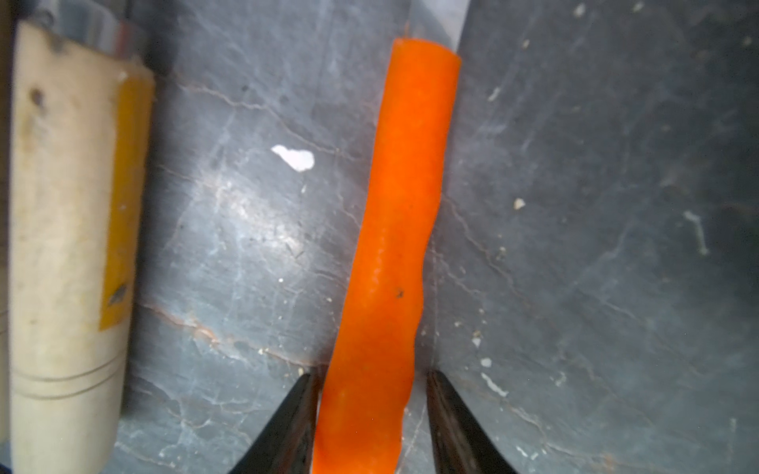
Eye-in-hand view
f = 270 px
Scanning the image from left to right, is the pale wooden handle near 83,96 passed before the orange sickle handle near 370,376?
yes
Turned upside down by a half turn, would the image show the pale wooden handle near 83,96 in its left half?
no
